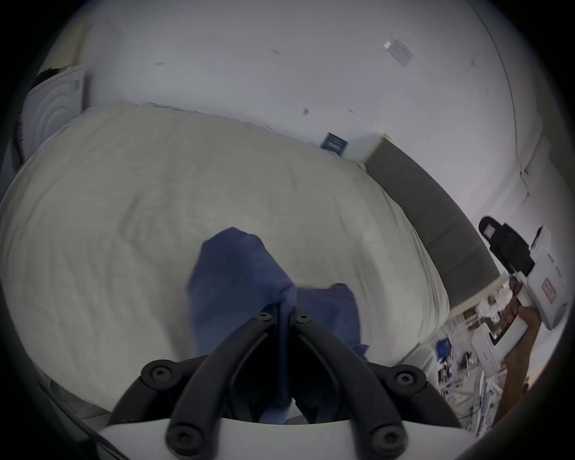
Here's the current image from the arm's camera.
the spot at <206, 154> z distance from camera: 441 millimeters
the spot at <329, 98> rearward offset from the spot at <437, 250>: 259 millimeters
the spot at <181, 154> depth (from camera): 392 millimeters
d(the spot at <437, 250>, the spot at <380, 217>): 340 millimeters
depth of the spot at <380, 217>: 673 millimeters
